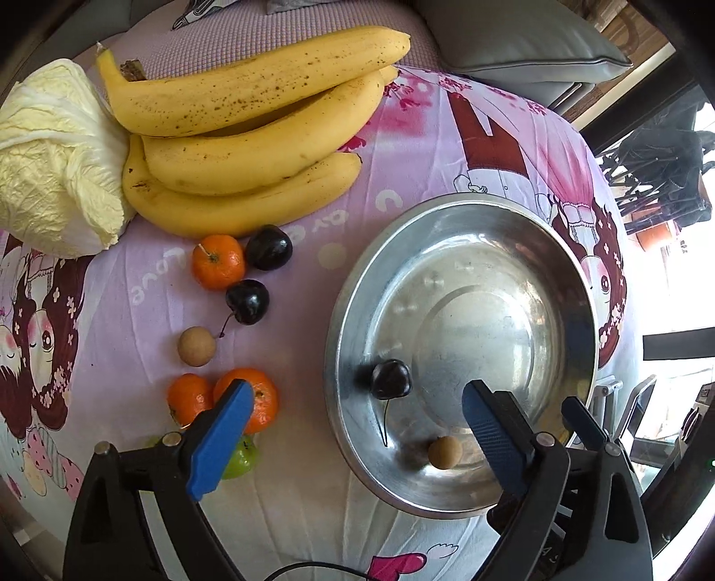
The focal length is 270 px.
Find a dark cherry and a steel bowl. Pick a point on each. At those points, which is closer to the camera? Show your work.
Dark cherry: pixel (391, 379), depth ~ 16.0 cm
Steel bowl: pixel (577, 313), depth ~ 18.3 cm
Compare the depths: 16.0 < 18.3
Closer: dark cherry
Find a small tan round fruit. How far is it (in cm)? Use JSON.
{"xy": [445, 452], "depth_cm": 16.1}
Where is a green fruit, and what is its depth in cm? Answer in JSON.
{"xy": [240, 460], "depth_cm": 13.8}
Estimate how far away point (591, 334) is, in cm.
17.4
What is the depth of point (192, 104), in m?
0.088
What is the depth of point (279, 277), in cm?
17.5
